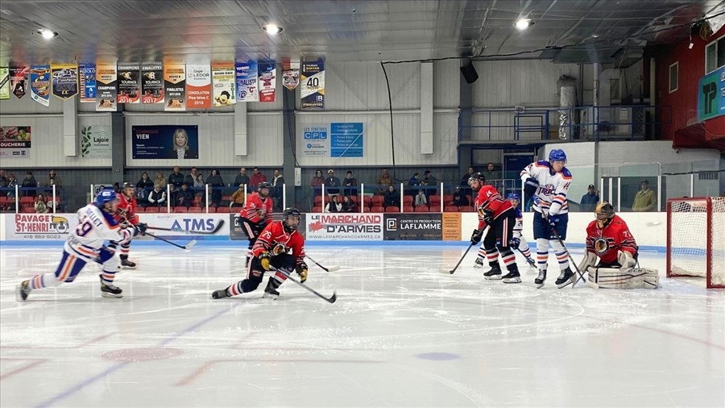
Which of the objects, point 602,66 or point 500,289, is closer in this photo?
point 500,289

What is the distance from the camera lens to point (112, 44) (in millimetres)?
13648

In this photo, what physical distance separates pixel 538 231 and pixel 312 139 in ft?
41.8

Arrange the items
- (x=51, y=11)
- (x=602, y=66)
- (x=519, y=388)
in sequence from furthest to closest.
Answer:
(x=602, y=66) → (x=51, y=11) → (x=519, y=388)

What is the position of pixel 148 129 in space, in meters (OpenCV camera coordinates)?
(-6.79, -2.37, 19.14)

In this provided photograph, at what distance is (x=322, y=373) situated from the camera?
3211mm

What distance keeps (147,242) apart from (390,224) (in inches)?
228

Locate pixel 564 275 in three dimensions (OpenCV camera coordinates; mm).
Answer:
(2257, 797, 6738)

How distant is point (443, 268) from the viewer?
8.73m

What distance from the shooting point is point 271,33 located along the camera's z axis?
41.9 feet

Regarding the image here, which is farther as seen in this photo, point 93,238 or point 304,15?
point 304,15

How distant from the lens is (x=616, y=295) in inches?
241

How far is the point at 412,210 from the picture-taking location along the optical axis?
14328 mm

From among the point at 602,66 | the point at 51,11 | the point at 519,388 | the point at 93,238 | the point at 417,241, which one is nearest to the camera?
the point at 519,388

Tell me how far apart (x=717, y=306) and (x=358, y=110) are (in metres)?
14.1

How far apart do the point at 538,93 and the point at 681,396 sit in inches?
650

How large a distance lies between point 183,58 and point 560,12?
8700mm

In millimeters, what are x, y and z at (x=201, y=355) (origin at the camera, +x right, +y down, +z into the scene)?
(-977, 919, 3664)

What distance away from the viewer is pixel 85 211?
574 centimetres

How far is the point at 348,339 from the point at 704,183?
9.37 m

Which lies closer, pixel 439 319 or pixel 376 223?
pixel 439 319

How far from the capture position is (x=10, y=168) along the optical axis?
1950cm

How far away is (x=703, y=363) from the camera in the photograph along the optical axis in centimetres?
342
